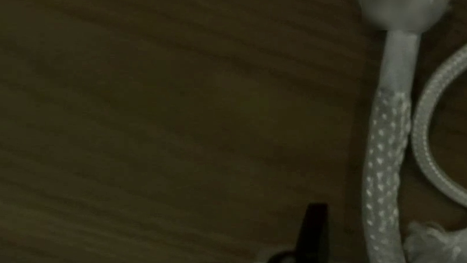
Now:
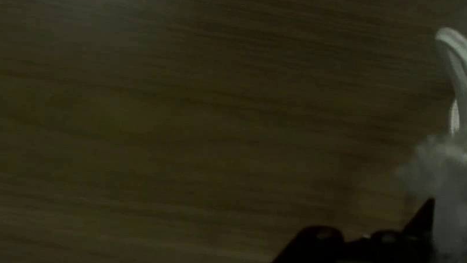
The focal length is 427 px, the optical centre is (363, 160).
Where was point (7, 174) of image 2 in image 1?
[67, 175]
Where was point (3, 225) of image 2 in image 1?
[64, 243]
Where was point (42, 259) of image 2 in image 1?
out of view
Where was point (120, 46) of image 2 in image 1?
out of view
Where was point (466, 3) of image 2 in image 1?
out of view
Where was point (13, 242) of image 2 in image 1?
out of view
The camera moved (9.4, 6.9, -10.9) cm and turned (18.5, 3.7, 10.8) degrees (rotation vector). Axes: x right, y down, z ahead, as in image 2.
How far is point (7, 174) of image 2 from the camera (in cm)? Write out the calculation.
In image 1: (67, 175)
Lens distortion: small
Corrected for the turn = (67, 175) rotated by (-18.5, -3.7, -10.8) degrees = (17, 393)
Shift in y = 393 − 174 = 219 px
Pixels from centre = 393 − 160 = 233 px
Depth = (focal length × move down − pixels from centre × move ahead) / shift = (427 × 6.9 − 233 × (-10.9)) / 219 = (2946.3 − (-2539.7)) / 219 = 5486 / 219 = 25.1 cm
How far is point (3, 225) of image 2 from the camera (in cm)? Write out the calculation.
In image 1: (64, 243)
Lens distortion: small
Corrected for the turn = (64, 243) rotated by (-18.5, -3.7, -10.8) degrees = (9, 484)
Shift in y = 484 − 225 = 259 px
Pixels from centre = 484 − 160 = 324 px
Depth = (focal length × move down − pixels from centre × move ahead) / shift = (427 × 6.9 − 324 × (-10.9)) / 259 = (2946.3 − (-3531.6)) / 259 = 6477.9 / 259 = 25.0 cm
